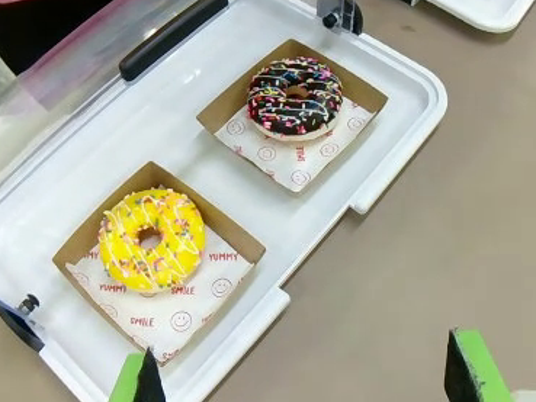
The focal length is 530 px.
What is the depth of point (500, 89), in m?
0.557
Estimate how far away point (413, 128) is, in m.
0.498
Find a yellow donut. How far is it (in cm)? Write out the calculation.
Position in the image: (164, 214)
Endpoints: (99, 241), (204, 241)
Size in pixels = 204 - 99 = 105 px
True size: about 9.2 cm
Depth = focal length * true size / size in pixels = 530 * 9.2 / 105 = 46.4 cm
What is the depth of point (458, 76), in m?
0.564
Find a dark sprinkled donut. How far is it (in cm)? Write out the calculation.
Position in the image: (294, 96)
Endpoints: (249, 98), (342, 98)
Size in pixels = 342 - 249 = 93 px
True size: about 9.0 cm
Depth = focal length * true size / size in pixels = 530 * 9.0 / 93 = 51.3 cm
